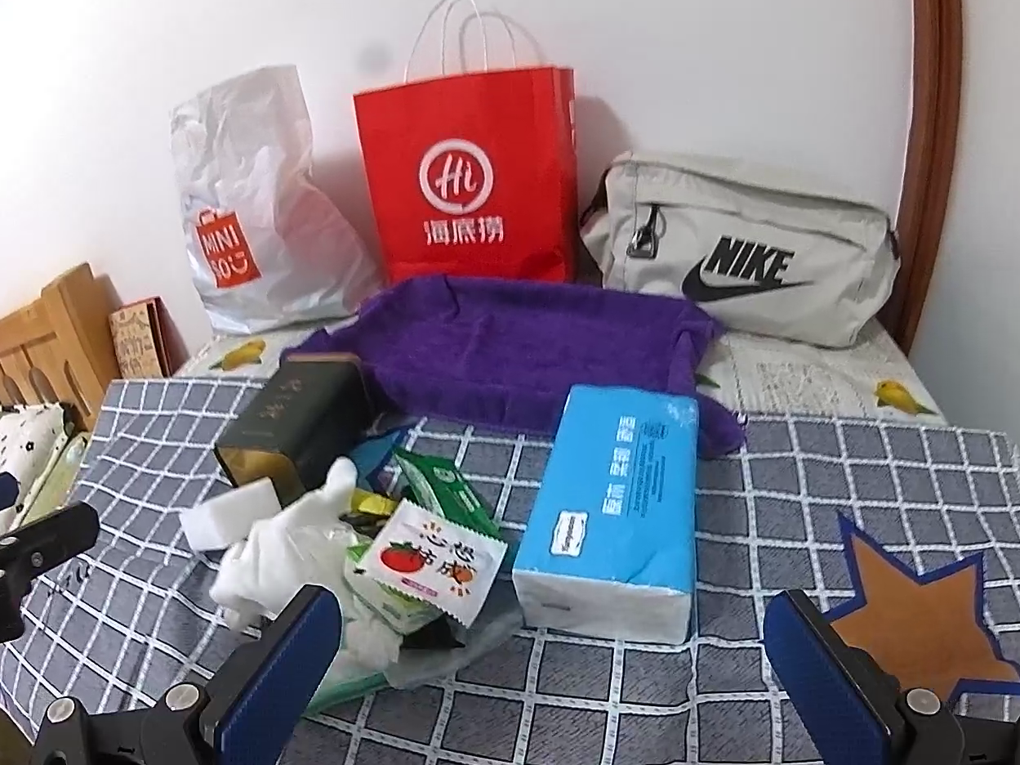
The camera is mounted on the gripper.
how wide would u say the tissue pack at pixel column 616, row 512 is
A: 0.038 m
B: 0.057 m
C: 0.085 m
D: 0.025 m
C: 0.085 m

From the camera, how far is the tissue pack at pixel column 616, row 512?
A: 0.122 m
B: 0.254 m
B: 0.254 m

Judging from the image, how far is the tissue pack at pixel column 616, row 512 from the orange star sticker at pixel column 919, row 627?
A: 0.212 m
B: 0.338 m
A: 0.212 m

